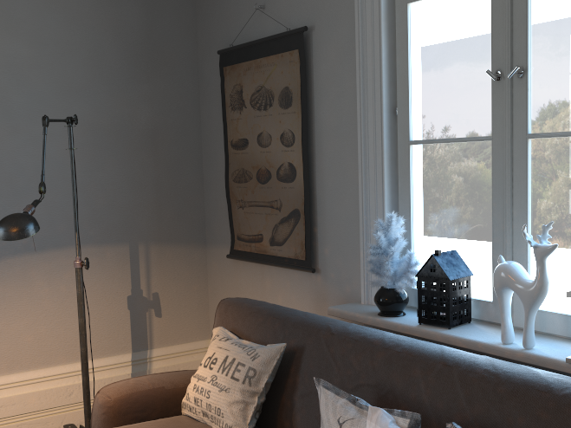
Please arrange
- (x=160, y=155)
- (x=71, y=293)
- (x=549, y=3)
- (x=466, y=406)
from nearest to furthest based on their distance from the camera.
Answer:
(x=466, y=406)
(x=549, y=3)
(x=71, y=293)
(x=160, y=155)

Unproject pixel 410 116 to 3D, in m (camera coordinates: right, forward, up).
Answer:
(0.50, 3.15, 0.39)

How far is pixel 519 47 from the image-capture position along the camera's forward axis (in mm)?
2695

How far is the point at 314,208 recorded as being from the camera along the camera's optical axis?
363cm

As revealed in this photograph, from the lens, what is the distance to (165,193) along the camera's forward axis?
14.3ft

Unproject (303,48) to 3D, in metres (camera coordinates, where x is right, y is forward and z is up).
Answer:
(0.08, 3.56, 0.75)

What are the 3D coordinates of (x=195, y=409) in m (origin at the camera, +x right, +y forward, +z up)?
(-0.34, 2.88, -0.74)

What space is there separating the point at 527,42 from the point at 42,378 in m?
2.86

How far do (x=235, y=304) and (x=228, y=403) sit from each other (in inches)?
22.2

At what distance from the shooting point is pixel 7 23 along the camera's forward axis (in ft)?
12.5

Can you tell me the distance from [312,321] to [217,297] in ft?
5.75

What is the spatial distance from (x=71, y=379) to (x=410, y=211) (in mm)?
2082

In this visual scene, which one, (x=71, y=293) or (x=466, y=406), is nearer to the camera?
(x=466, y=406)

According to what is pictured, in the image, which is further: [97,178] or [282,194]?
[97,178]

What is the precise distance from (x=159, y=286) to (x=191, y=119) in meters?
0.98

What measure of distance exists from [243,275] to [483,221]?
1671 millimetres

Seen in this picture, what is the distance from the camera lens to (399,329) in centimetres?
293

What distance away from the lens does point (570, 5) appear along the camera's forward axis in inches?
99.8

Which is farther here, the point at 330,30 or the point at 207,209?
the point at 207,209

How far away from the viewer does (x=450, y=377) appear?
7.16 feet

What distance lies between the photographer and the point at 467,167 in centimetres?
292

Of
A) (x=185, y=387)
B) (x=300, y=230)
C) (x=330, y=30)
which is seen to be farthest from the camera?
(x=300, y=230)

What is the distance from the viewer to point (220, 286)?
4425 millimetres
